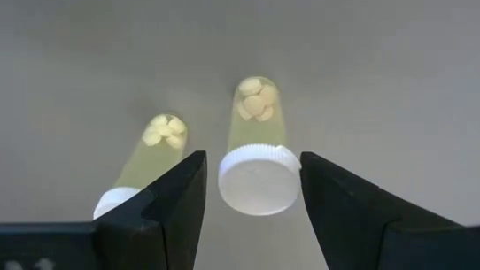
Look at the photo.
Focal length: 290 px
The camera is separated from the yellow-green medicine bottle @ [259, 165] by 4 inches.
